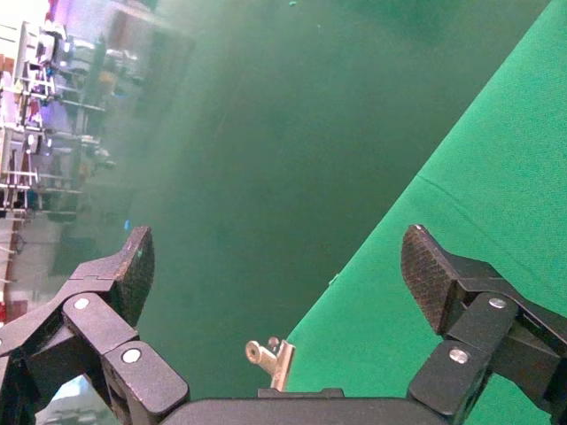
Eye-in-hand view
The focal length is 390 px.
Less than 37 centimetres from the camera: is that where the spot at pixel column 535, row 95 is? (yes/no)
yes
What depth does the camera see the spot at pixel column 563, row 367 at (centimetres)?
9.6 centimetres
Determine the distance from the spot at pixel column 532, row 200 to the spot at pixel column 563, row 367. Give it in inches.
7.5 inches
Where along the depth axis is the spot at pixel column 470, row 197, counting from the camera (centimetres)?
28.5 centimetres
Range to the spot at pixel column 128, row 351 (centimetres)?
8.4 centimetres
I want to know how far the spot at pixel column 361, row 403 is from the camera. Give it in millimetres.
70 millimetres
